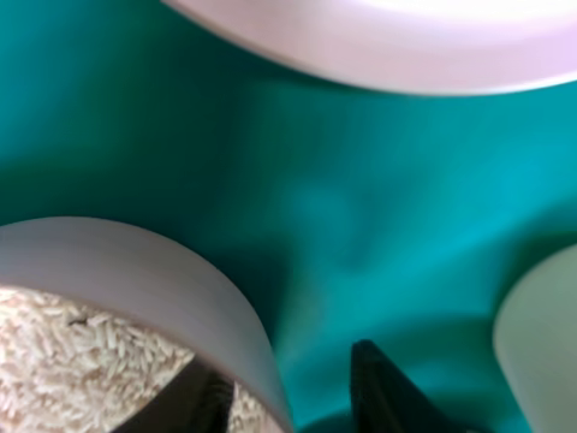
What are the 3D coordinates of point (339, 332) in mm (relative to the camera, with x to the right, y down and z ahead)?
(16, 36, 121)

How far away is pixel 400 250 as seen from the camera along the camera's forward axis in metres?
0.110

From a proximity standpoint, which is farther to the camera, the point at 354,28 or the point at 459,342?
the point at 459,342

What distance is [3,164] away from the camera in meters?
0.098

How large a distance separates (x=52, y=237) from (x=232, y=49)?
59 millimetres

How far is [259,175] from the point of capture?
0.101m

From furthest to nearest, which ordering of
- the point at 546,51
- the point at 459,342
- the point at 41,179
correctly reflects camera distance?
1. the point at 459,342
2. the point at 41,179
3. the point at 546,51

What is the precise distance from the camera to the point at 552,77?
0.076m

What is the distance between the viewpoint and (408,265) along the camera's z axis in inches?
4.40

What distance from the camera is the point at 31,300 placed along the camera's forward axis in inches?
4.13

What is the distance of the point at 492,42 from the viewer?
80 mm

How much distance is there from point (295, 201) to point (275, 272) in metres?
0.022

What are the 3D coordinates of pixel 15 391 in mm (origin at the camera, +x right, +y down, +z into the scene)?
(-79, 51, 113)

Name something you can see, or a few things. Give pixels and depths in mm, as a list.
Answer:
- plate (426, 48): 81 mm

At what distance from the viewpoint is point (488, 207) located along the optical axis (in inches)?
4.14

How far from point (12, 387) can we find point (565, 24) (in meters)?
0.166

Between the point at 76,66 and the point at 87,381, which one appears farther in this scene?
the point at 87,381
